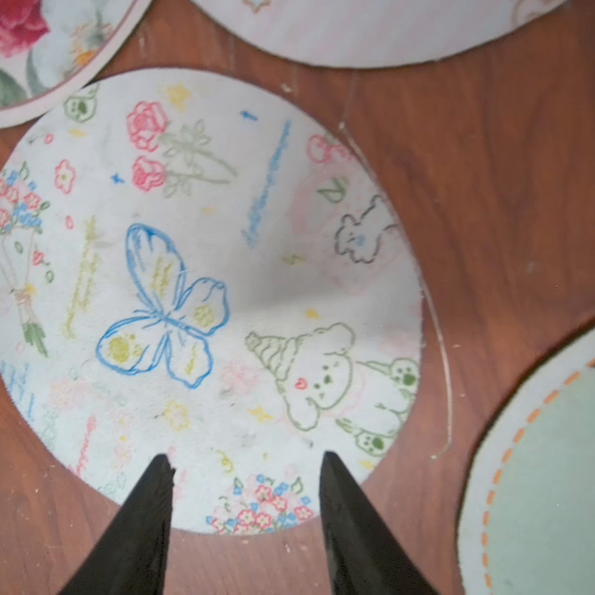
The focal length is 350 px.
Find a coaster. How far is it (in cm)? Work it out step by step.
Position in the image: (200, 285)
Endpoints: (32, 427), (366, 173)
Size in pixels = sqrt((366 - 32)^2 + (427 - 173)^2) = 420 px
Physical size ≈ 17.4 cm
Depth = focal length * physical size / size in pixels = 350 * 17.4 / 420 = 14.5 cm
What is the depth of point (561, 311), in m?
0.111
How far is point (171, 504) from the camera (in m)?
0.093
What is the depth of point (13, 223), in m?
0.147
